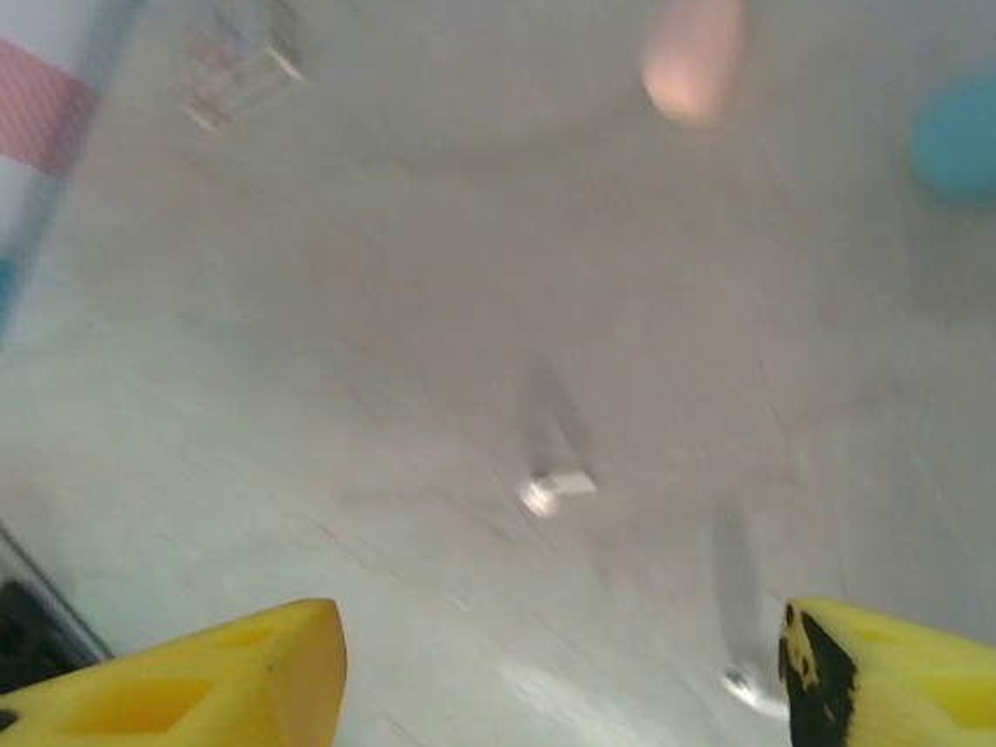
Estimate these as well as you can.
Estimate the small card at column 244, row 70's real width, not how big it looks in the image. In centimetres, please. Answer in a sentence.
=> In reality, the small card at column 244, row 70 is 9.7 centimetres wide.
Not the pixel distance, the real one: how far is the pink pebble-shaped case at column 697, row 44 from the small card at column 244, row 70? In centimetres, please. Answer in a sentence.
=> The distance from the pink pebble-shaped case at column 697, row 44 to the small card at column 244, row 70 is 31.7 centimetres.
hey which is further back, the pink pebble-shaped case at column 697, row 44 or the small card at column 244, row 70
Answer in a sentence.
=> Of the pink pebble-shaped case at column 697, row 44 and the small card at column 244, row 70, the camera is farther from the small card.
